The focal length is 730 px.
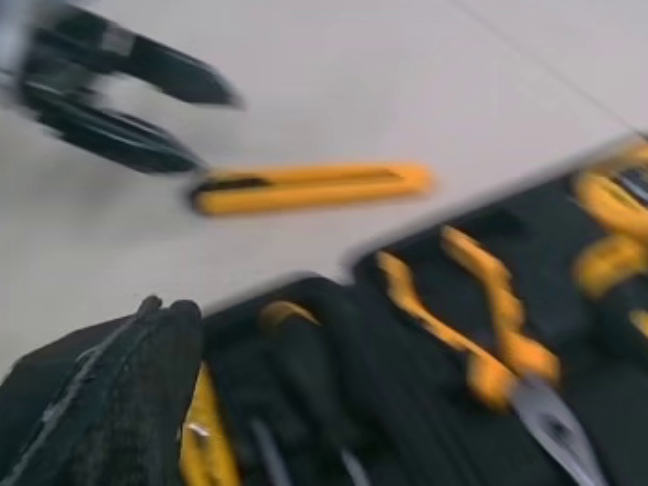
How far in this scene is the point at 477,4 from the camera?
55.9 cm

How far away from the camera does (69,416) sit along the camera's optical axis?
6.7 centimetres

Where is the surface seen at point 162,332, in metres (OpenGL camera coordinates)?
(-0.019, -0.011, -0.089)

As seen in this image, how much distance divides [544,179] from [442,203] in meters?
0.057

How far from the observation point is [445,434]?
26.2 centimetres

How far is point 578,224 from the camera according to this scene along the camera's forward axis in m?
0.333

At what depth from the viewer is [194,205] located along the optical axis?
1.414ft

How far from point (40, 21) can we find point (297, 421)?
25.2cm

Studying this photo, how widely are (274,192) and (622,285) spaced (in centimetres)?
19.9

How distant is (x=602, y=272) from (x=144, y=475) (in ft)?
0.872

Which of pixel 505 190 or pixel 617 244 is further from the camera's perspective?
pixel 505 190

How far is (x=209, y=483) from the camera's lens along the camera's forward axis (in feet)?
0.905

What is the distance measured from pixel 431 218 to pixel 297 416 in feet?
0.460

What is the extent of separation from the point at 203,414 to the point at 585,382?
151mm

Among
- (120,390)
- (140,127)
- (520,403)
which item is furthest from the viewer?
(140,127)

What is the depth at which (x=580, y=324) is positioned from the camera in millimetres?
294

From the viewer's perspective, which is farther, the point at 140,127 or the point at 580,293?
the point at 140,127

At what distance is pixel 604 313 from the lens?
0.954 feet

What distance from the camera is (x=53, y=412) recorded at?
0.068m

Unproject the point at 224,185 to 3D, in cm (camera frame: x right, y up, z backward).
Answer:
(-5.7, 3.3, -42.6)

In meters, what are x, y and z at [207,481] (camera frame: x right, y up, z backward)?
(-0.044, -0.089, -0.276)

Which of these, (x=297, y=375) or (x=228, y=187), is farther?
(x=228, y=187)

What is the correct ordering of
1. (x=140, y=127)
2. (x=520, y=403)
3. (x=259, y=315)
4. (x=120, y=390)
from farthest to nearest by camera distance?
(x=140, y=127) → (x=259, y=315) → (x=520, y=403) → (x=120, y=390)
